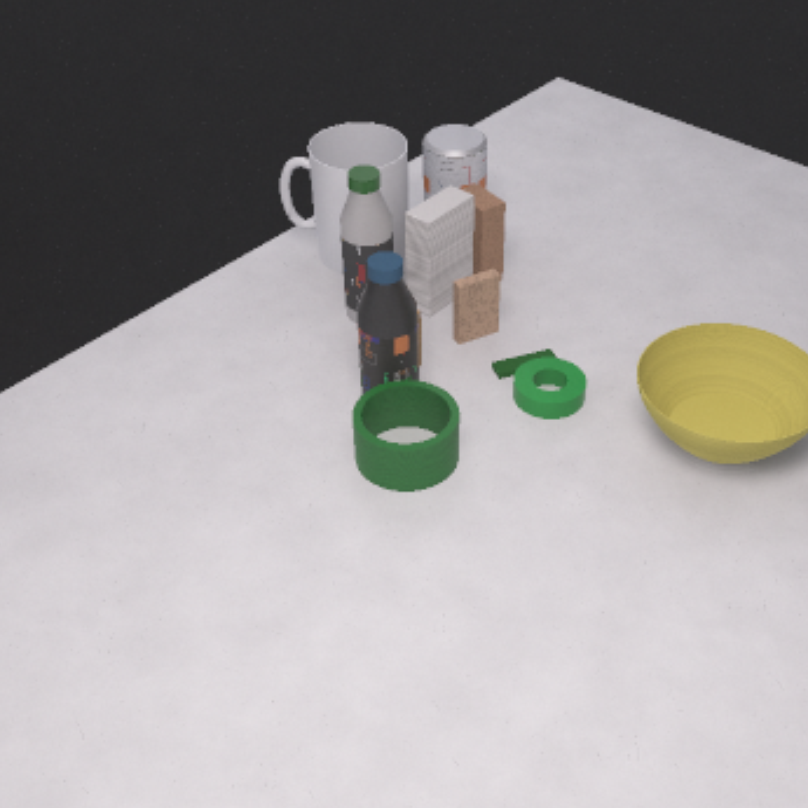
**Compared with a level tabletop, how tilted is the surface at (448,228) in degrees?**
89°

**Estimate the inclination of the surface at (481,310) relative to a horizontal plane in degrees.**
90°

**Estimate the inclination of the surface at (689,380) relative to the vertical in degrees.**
41°

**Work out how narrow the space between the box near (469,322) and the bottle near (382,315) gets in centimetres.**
7.9 cm

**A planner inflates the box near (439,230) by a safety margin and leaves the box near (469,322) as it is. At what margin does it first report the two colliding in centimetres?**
4.1 cm

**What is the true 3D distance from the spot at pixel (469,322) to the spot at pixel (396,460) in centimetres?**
21.9 cm

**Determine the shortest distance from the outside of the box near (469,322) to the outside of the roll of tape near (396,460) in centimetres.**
12.0 cm

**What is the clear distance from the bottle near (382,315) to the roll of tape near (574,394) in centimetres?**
8.7 cm

